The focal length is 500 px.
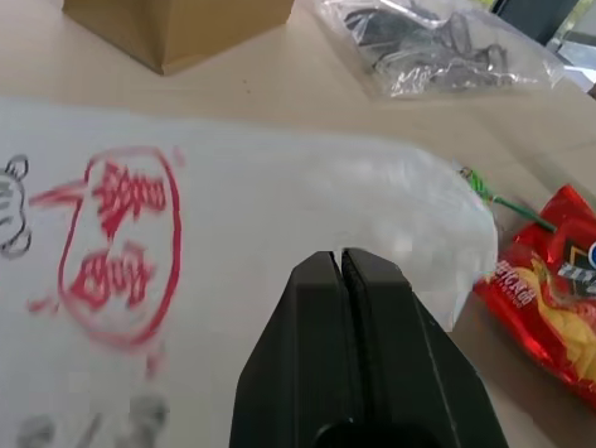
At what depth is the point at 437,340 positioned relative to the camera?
67 mm

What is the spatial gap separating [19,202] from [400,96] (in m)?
0.380

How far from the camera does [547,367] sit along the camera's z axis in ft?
0.849

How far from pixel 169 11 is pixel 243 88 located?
8.0 cm

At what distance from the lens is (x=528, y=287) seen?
0.916 feet

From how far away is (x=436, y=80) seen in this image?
48.4 cm

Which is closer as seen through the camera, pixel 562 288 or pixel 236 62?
pixel 562 288

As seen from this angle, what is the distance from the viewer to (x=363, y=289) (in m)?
0.074

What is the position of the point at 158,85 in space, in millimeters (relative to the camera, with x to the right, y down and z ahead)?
(-98, -97, 349)

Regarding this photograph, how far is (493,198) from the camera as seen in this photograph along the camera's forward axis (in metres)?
0.389

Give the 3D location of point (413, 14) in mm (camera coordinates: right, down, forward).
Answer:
(119, -215, 513)

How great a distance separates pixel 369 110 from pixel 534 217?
16.0 centimetres

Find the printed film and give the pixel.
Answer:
[127, 245]

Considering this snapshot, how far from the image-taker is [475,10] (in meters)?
0.559

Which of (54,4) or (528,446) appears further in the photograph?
(54,4)

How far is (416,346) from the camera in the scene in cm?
6.5

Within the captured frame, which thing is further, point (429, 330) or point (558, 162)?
point (558, 162)

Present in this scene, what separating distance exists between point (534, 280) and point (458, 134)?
0.206 meters
